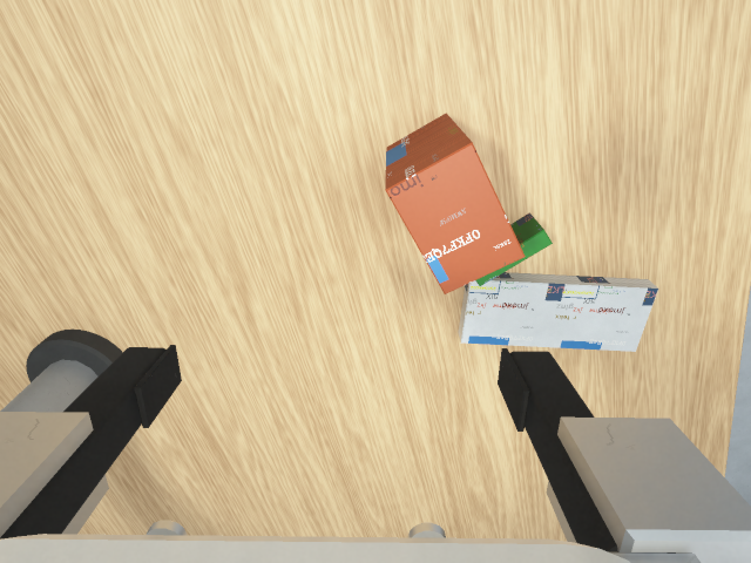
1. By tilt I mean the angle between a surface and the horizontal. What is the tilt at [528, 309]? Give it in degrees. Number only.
0
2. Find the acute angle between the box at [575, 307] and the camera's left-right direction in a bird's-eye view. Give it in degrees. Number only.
2
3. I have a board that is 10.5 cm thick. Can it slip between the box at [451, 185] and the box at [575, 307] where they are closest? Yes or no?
No
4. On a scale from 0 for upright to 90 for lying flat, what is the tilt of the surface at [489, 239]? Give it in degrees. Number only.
90
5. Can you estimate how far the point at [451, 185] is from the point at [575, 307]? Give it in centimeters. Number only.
20.3
